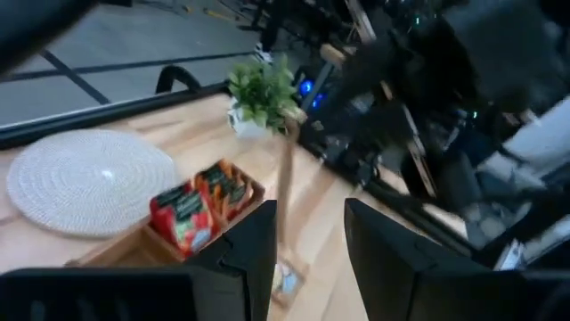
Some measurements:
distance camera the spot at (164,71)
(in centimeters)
Estimated at 64.6 centimetres.
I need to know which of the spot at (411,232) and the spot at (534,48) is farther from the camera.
The spot at (534,48), I'd say.
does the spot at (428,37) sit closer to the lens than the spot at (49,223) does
yes
